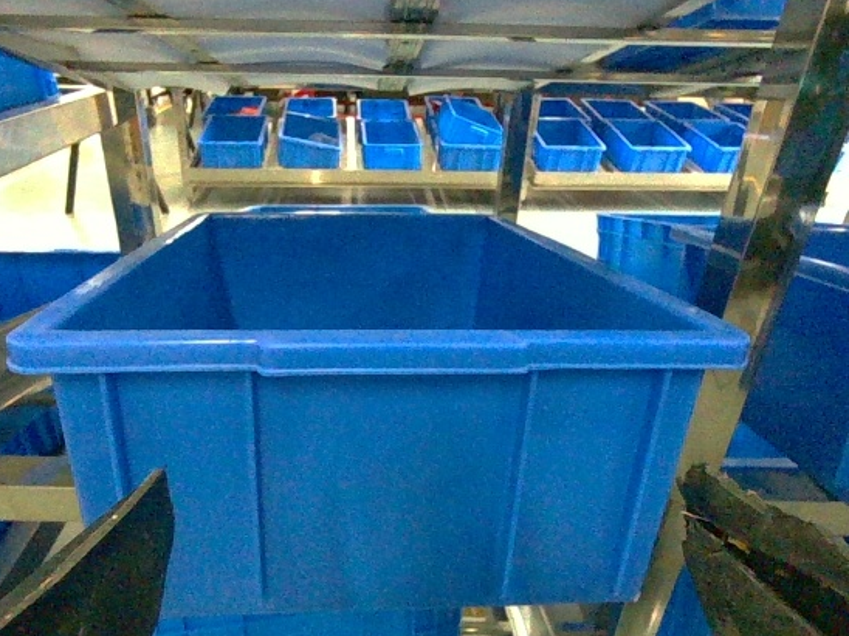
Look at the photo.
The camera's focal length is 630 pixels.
Question: How far is the blue bin near (338, 376) displaced sideways from the gripper fingers in centimeters? A rough figure will do. Format: JSON Use signs: + is right.
Answer: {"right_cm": -2}

Question: What's the approach distance from the fingertips to the blue bin near (338, 376) in centimeters? A rough figure will do. Format: JSON
Answer: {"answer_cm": 17}

